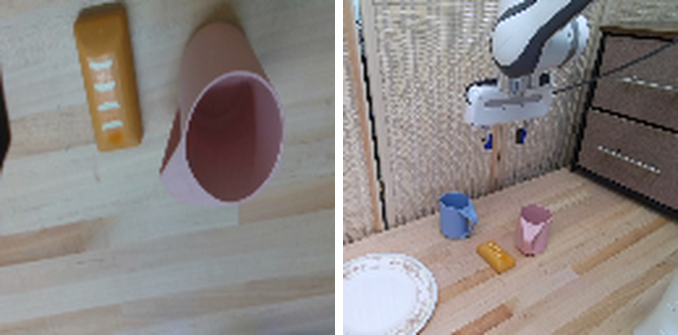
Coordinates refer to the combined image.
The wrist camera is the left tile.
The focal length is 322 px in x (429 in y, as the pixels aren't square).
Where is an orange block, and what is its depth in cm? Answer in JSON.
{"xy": [105, 79], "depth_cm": 30.3}
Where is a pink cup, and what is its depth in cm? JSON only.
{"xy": [229, 131], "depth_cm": 31.9}
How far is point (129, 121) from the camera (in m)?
0.322
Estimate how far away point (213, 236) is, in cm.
40.9
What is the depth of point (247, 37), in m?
0.321
